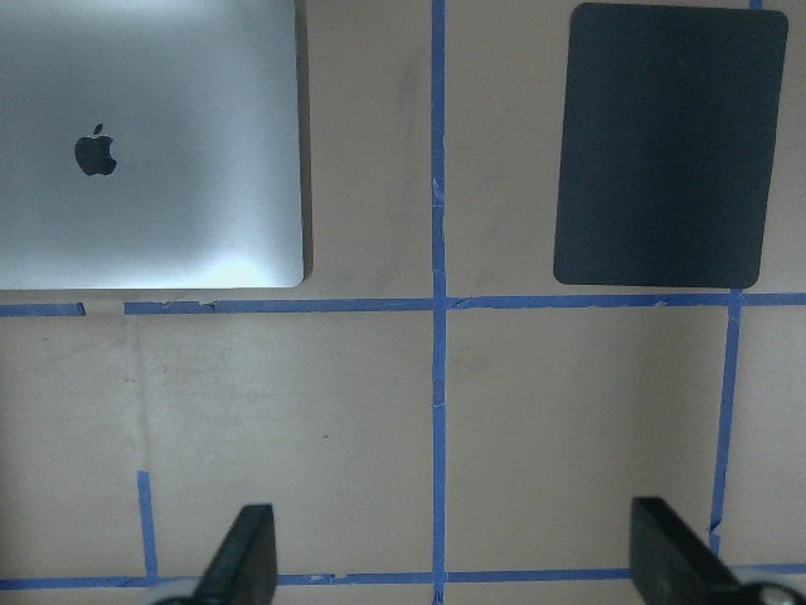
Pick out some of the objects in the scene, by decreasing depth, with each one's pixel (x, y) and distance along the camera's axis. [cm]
black mouse pad: [670, 116], 44.5 cm
silver laptop: [144, 144], 43.6 cm

